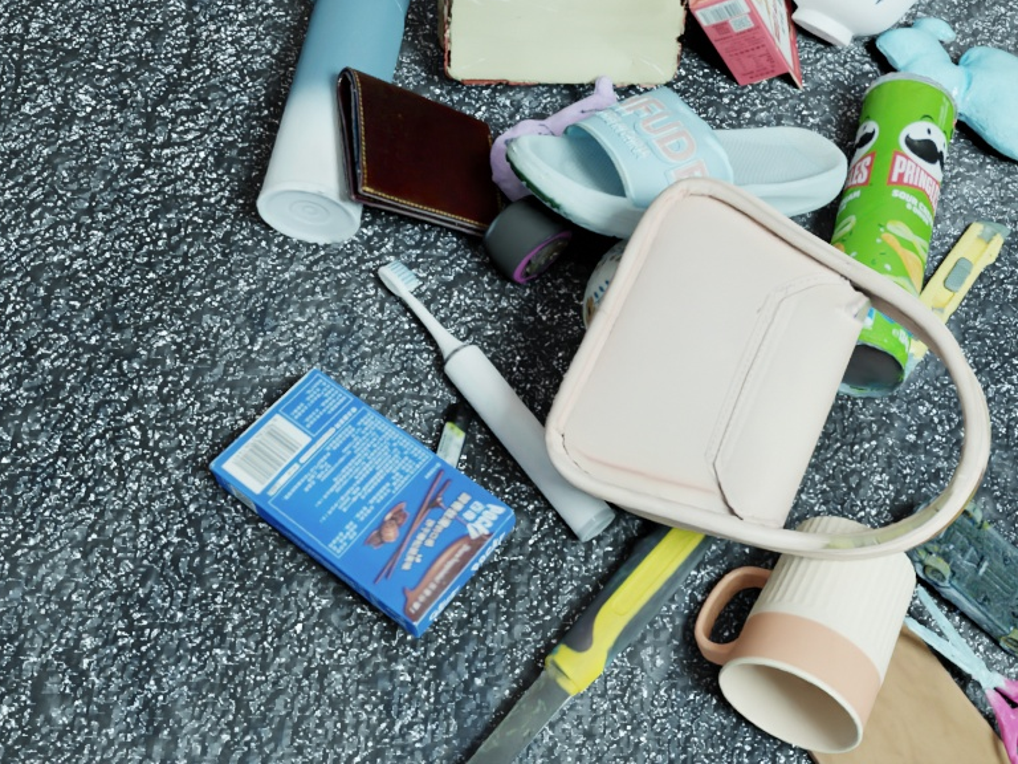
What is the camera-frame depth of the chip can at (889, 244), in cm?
85.2
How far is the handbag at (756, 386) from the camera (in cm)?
68.8
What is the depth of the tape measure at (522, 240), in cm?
79.8
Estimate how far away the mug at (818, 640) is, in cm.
70.3
